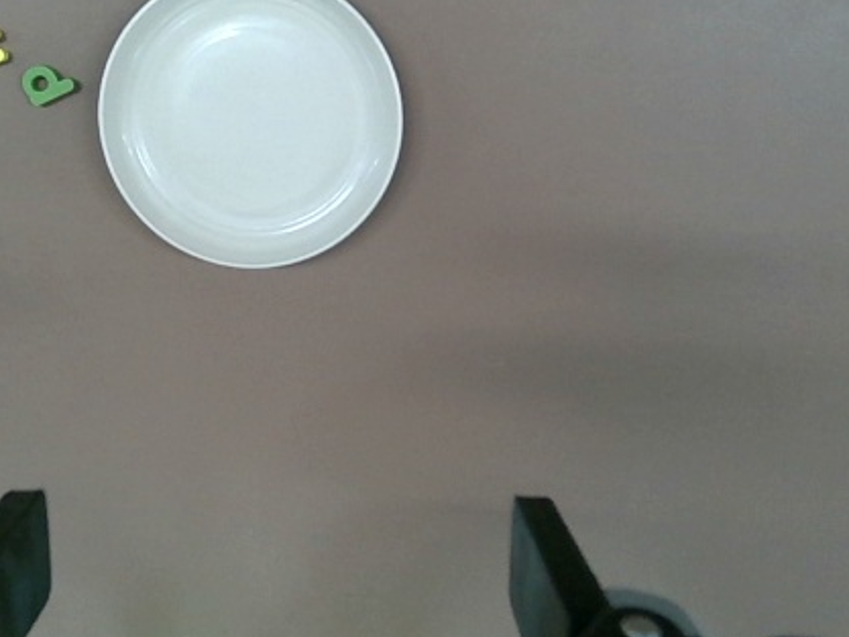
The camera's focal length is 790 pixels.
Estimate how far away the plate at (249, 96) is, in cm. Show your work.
Physical span ~ 20.0 cm
Edges: (142, 8), (357, 224)
Span in pixels = sqrt((357 - 142)**2 + (224 - 8)**2) = 305 px
Distance from the camera = focal length * physical span / span in pixels = 790 * 20.0 / 305 = 51.8 cm
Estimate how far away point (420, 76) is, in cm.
53.2
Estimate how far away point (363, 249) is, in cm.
56.0
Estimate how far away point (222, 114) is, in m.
0.53
